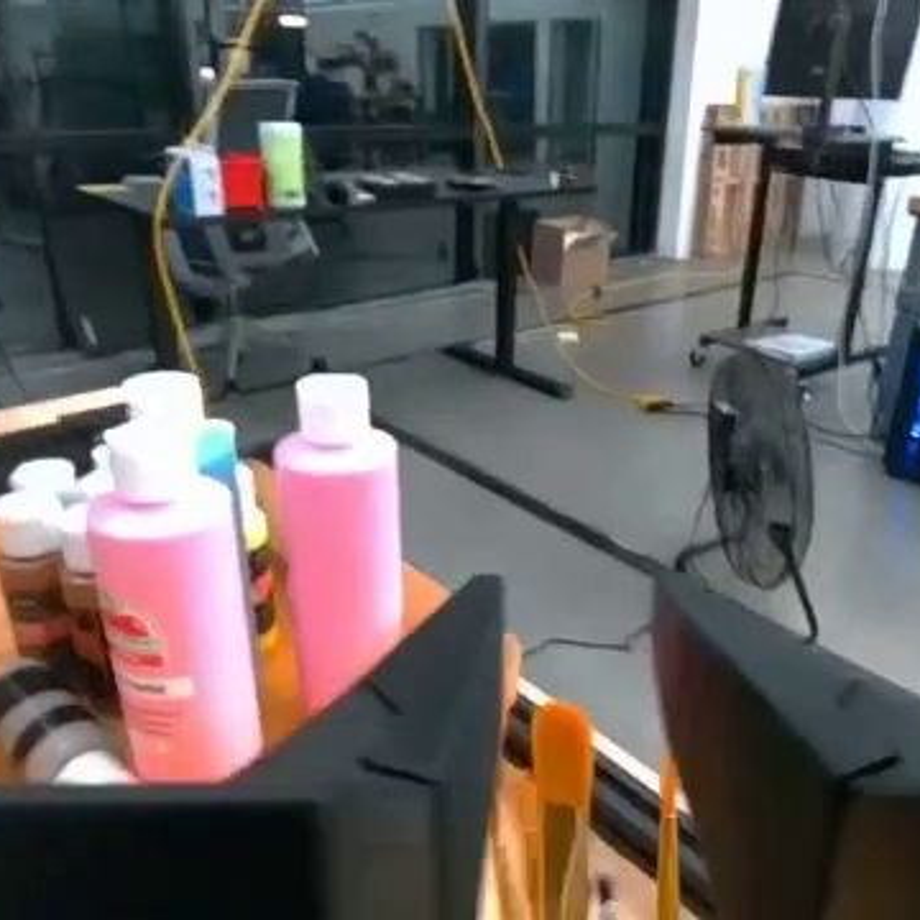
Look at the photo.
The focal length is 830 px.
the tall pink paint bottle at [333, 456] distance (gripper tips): 0.235 meters
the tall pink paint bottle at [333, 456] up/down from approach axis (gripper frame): down by 0.058 meters
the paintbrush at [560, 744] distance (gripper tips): 0.057 meters
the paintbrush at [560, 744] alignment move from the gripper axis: left by 0.002 meters, then down by 0.048 meters
